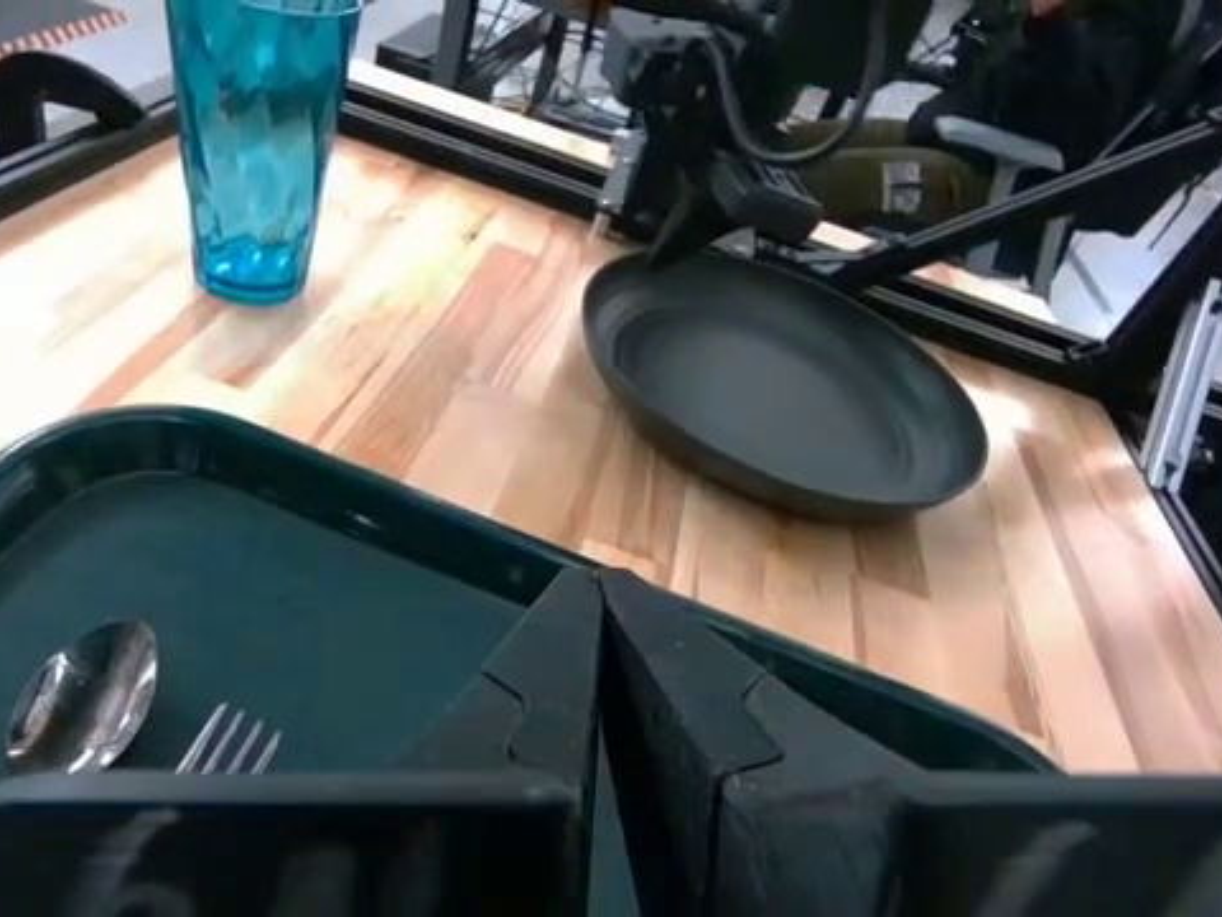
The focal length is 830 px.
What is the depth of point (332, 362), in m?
0.443
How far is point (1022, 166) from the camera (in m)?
1.706
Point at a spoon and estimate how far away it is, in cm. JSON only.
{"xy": [82, 704], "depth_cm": 25.9}
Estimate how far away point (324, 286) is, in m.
0.499
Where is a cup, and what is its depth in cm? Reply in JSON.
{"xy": [258, 49], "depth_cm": 37.5}
